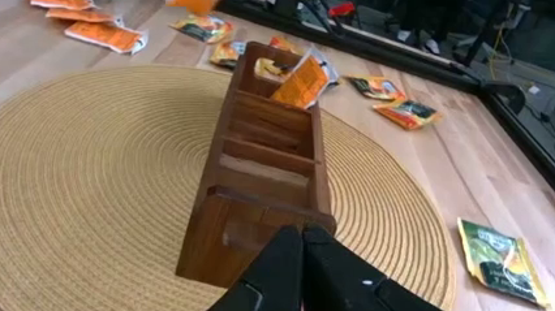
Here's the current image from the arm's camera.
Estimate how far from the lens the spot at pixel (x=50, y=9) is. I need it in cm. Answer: 48.7 centimeters
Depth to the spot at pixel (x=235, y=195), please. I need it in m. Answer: 0.218 meters
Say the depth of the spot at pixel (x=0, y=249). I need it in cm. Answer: 21.6 centimeters
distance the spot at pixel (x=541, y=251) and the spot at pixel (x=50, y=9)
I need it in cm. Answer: 57.5 centimeters
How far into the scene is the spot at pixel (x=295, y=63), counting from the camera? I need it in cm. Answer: 39.6 centimeters
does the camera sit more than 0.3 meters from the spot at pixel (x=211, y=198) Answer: No
